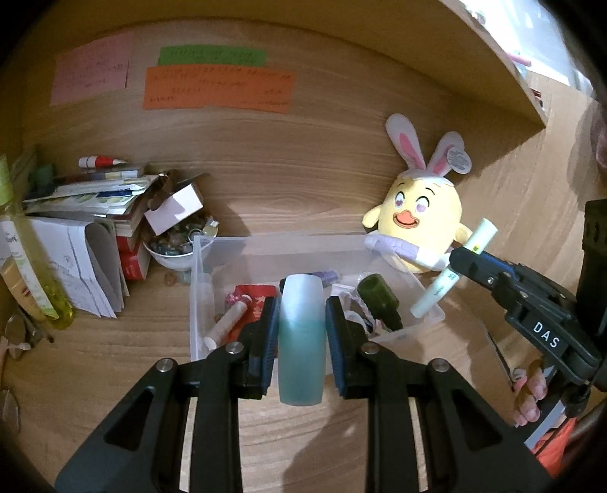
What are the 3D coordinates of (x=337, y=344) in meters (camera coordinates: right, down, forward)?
(0.013, 0.038, 0.083)

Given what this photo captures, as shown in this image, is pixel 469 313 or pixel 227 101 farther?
pixel 469 313

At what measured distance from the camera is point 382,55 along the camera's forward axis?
10.31 inches

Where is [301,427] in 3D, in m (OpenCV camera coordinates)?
(-0.002, 0.172, 0.170)

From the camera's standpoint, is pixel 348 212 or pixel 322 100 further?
pixel 348 212

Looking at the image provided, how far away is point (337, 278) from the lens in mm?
335

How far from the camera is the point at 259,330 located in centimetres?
9.1

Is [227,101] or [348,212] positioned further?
[348,212]

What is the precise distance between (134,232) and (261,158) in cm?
20.6

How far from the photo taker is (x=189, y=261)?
10.47 inches

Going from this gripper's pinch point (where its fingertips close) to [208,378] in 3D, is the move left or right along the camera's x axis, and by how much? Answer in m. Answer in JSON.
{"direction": "left", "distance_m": 0.030}

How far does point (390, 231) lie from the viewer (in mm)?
370

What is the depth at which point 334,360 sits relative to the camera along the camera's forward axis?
0.08 m

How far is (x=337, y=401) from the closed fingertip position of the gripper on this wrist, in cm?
14.8

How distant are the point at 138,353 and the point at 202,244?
0.15m

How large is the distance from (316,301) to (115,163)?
0.31m

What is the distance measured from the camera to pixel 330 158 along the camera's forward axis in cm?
36.0

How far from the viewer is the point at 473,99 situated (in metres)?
0.29

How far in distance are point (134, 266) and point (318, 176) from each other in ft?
1.01

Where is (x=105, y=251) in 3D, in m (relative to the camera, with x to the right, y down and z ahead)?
(-0.213, 0.007, 0.185)

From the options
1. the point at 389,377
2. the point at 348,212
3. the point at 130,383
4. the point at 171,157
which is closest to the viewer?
the point at 389,377

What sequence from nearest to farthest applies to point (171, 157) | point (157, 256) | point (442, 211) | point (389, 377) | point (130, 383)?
point (389, 377), point (130, 383), point (157, 256), point (171, 157), point (442, 211)

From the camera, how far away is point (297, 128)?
1.028 feet

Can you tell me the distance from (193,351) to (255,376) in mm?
101

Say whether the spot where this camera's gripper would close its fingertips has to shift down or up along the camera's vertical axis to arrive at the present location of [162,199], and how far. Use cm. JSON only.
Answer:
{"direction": "up", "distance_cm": 8.8}

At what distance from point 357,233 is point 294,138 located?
239mm

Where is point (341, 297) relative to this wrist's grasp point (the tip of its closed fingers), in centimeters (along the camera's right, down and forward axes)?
(5.2, 3.5, 17.3)
